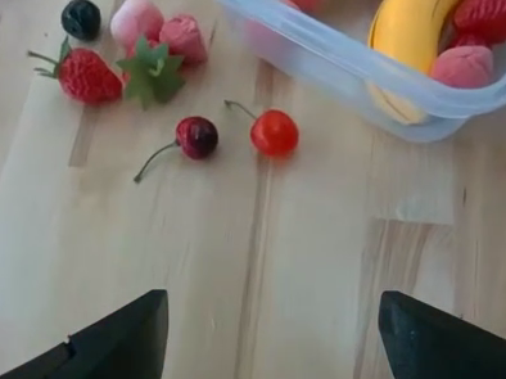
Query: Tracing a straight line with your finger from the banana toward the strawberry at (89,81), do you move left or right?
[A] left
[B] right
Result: A
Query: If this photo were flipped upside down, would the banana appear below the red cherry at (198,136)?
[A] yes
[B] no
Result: A
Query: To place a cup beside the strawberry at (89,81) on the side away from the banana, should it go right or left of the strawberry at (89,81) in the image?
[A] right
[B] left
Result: B
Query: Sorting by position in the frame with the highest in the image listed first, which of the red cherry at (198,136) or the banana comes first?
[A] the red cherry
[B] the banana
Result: B
